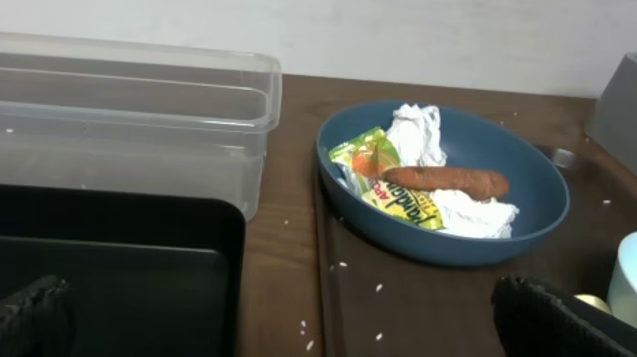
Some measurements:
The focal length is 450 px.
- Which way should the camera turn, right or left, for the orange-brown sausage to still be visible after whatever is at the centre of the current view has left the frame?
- Right.
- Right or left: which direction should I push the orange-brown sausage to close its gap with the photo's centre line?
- Left.
